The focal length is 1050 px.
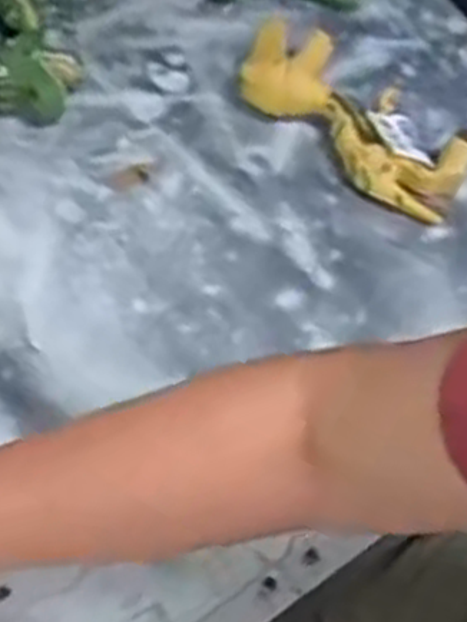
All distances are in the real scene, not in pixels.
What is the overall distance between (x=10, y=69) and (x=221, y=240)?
20.0cm

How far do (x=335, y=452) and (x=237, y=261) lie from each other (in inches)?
12.92

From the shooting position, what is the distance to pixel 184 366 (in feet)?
2.303

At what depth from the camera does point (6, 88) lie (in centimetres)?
79.8

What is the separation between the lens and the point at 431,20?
36.09 inches

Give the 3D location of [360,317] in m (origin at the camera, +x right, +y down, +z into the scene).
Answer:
(0.086, 0.005, 0.718)

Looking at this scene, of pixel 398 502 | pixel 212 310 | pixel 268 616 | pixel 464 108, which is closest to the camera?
pixel 398 502

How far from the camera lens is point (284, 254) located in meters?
0.749

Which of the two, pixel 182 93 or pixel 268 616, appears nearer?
pixel 268 616

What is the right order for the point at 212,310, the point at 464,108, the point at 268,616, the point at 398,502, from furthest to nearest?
the point at 464,108 > the point at 212,310 > the point at 268,616 > the point at 398,502

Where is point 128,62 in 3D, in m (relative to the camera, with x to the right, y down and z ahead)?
(-0.087, -0.204, 0.887)

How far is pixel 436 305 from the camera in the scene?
28.77 inches

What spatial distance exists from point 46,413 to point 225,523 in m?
0.265

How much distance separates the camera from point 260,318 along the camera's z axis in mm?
725

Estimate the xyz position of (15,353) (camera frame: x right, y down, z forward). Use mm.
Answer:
(-149, 29, 708)

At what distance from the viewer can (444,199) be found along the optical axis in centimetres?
77.7

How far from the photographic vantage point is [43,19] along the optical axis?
2.912 feet

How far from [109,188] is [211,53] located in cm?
16.8

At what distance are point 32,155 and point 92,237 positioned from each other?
9.0 centimetres

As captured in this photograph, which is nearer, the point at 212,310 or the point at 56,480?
the point at 56,480

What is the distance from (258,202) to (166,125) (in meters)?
0.108

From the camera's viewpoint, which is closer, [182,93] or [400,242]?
[400,242]

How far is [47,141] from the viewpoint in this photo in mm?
815
